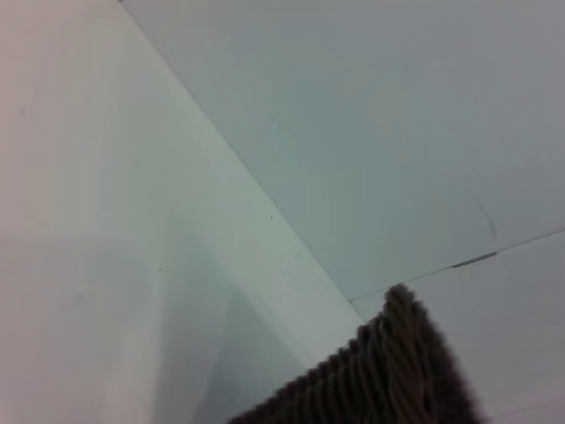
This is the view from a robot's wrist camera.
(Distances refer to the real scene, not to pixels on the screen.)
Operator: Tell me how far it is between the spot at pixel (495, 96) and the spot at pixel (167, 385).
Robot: Approximately 312 mm.
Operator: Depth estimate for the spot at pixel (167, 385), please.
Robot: The camera is 304 mm from the spot at pixel (167, 385).
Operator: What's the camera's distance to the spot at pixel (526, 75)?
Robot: I'd estimate 440 mm.
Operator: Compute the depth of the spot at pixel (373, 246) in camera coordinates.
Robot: Close to 583 mm.
